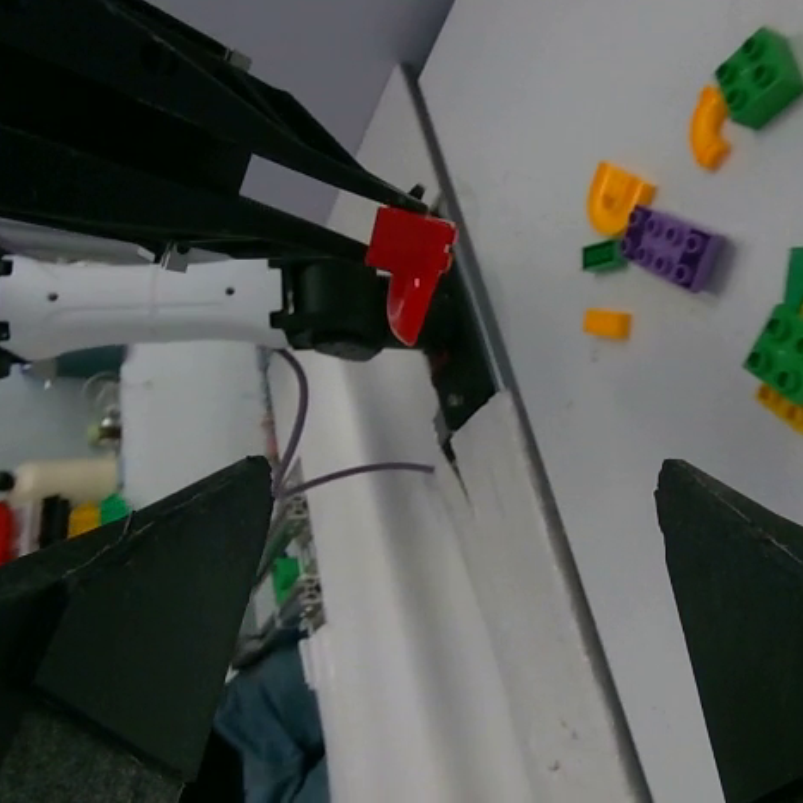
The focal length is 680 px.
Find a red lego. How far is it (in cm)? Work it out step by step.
Location: (410, 243)
Opposite edges: (391, 326), (419, 215)
Span in pixels = √((419 - 391)² + (326 - 215)²) = 114 px
Real span ≈ 3.2 cm
Distance = focal length · real span / span in pixels = 680 · 3.2 / 114 = 19.1 cm
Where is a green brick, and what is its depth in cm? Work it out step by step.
Location: (760, 81)
Opposite edges: (737, 51), (783, 109)
Span in pixels = √((783 - 737)² + (109 - 51)²) = 74 px
Real span ≈ 3.6 cm
Distance = focal length · real span / span in pixels = 680 · 3.6 / 74 = 33.1 cm
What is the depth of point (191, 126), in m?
0.198
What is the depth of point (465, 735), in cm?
58.5
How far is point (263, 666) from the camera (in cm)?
106.1
